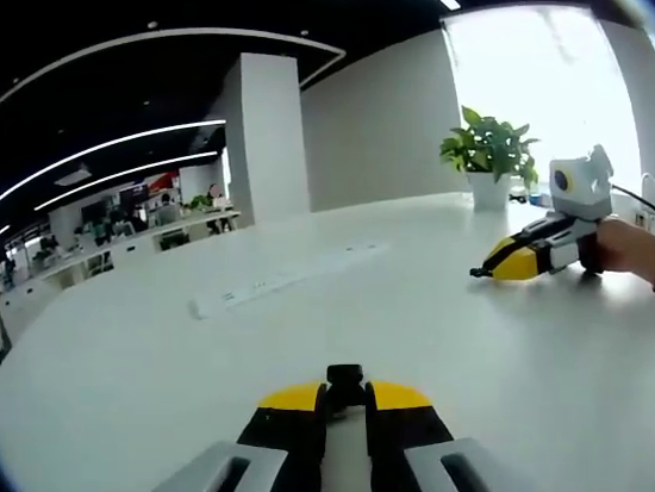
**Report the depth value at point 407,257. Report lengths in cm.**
It's about 33.1 centimetres away.

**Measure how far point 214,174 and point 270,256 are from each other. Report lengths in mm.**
~5436 millimetres

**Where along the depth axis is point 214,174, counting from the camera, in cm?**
503.0 centimetres.

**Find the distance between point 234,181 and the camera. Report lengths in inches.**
It's roughly 119.0 inches from the lens.

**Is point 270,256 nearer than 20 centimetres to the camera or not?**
no

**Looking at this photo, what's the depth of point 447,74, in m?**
Around 1.899 metres.

